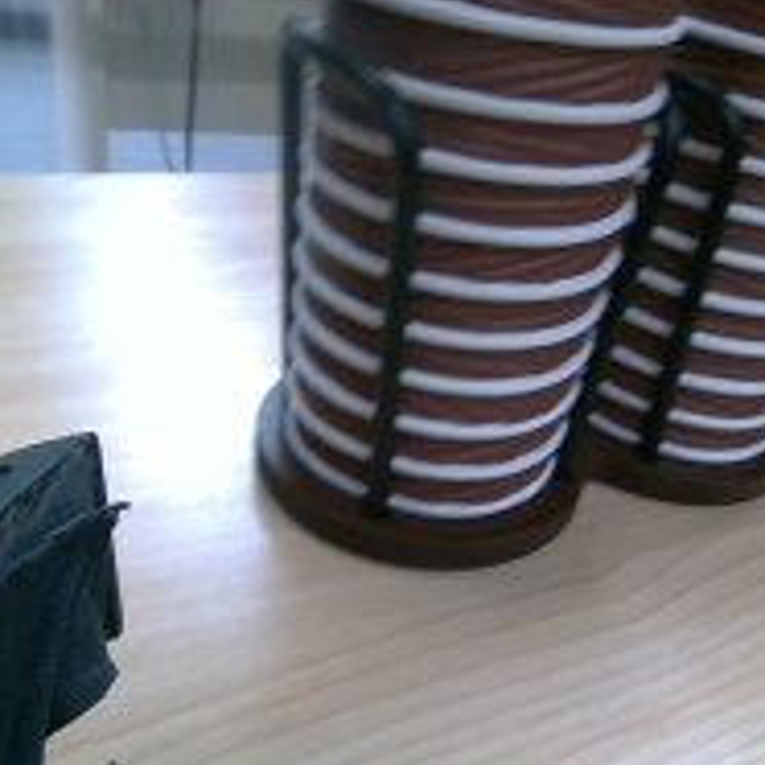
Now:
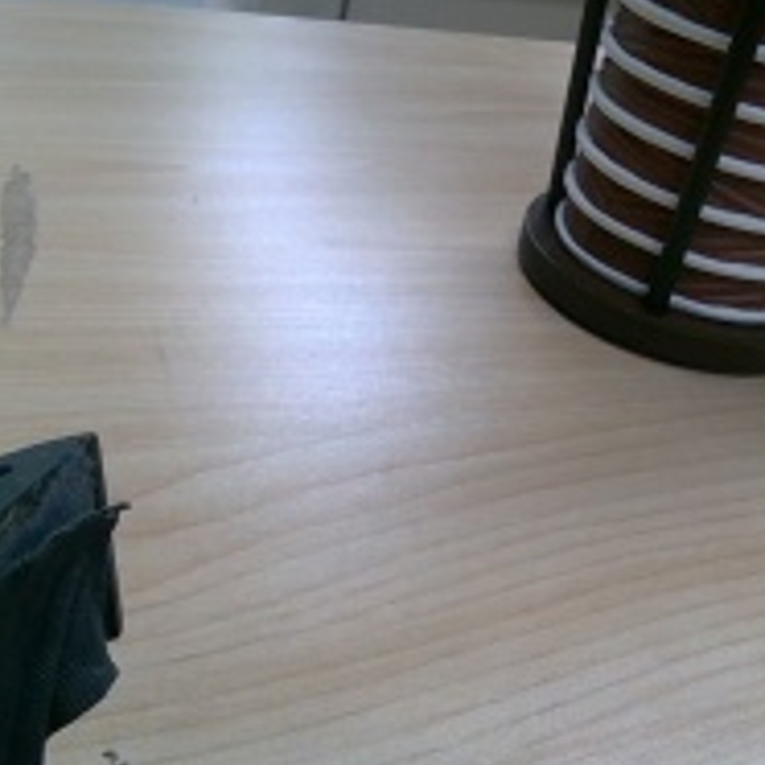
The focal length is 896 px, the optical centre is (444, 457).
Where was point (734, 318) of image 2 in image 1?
[457, 514]
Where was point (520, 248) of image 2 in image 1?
[255, 452]
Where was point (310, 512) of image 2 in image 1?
out of view
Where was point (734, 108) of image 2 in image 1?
[409, 332]
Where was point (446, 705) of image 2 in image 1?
out of view
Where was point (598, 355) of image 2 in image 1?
[324, 566]
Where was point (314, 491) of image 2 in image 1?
out of view
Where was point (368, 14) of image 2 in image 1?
[214, 110]
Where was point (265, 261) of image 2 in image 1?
out of view
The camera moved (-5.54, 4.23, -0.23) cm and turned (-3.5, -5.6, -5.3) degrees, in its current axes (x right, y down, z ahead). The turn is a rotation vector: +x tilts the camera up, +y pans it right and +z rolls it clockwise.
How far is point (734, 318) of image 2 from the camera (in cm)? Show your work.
Same point in image 1: (457, 514)
Lens distortion: small
With the camera's turn undone = (457, 514) rotated by (3.5, 5.6, 5.3) degrees = (542, 464)
Disparity in x = 542 − 734 = -192 px
Pixels from centre = 542 − 444 = 98 px
Depth = (focal length × move right − pixels from centre × move ahead) / disparity = (896 × (-5.54) − 98 × (-0.23)) / (-192) = (-4963.84 − (-22.54)) / (-192) = -4941.3 / (-192) = 25.7 cm
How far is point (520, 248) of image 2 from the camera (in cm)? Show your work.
Same point in image 1: (255, 452)
Lens distortion: small
With the camera's turn undone = (255, 452) rotated by (3.5, 5.6, 5.3) degrees = (348, 384)
Disparity in x = 348 − 520 = -172 px
Pixels from centre = 348 − 444 = -96 px
Depth = (focal length × move right − pixels from centre × move ahead) / disparity = (896 × (-5.54) − (-96) × (-0.23)) / (-172) = (-4963.84 − 22.08) / (-172) = -4985.92 / (-172) = 29.0 cm
